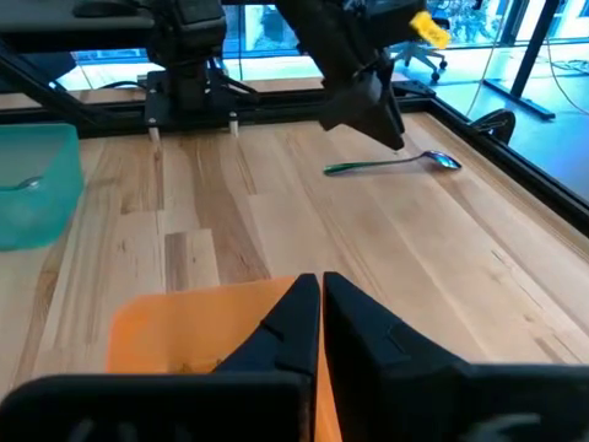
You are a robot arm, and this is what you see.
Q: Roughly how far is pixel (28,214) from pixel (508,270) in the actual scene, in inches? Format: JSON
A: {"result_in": 16.6}
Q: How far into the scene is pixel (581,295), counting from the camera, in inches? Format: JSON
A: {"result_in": 13.4}
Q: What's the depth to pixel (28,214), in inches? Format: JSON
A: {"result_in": 13.1}
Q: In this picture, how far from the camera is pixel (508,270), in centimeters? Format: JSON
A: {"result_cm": 36.0}
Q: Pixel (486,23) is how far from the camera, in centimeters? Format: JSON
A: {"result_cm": 346.2}
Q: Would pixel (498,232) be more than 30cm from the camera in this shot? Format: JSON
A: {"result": true}
